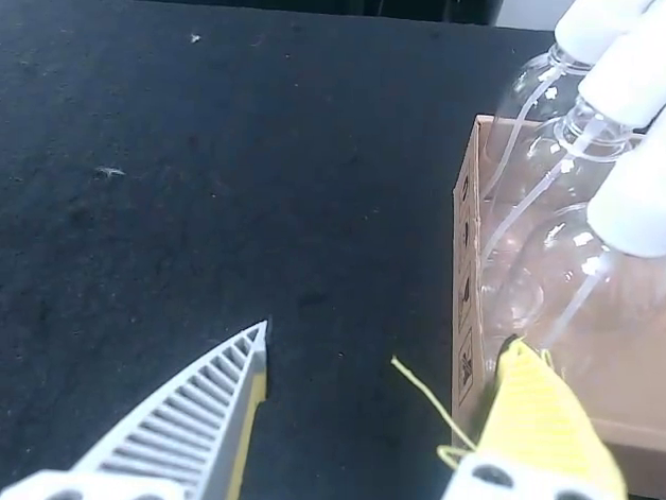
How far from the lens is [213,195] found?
0.262 m

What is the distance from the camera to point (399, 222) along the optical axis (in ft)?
0.846

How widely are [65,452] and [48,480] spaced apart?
0.134 metres

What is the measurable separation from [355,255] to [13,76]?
0.267m

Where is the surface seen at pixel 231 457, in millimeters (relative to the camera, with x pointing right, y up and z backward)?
(-20, -41, -96)

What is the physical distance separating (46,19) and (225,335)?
312 millimetres

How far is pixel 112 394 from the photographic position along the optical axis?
0.197 m

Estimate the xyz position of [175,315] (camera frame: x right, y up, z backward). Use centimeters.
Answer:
(-7.2, -3.0, -21.9)

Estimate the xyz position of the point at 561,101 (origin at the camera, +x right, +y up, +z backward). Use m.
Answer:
(0.088, 0.057, -0.189)

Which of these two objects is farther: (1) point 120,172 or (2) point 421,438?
(1) point 120,172

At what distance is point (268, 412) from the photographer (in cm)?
19.7

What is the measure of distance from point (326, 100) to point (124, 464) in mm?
272

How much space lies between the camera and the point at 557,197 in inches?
7.04

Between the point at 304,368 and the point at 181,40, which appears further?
the point at 181,40

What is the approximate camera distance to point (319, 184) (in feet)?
0.890

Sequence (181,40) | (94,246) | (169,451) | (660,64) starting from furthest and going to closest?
(181,40) → (94,246) → (660,64) → (169,451)

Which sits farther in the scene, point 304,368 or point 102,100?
point 102,100

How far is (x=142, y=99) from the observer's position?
30.8 cm

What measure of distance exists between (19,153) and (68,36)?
0.125m

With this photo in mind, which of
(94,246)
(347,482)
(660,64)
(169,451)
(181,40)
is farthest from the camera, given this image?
(181,40)

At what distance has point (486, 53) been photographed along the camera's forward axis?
1.162 ft

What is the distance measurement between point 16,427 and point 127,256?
86mm

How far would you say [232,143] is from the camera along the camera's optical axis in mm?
287
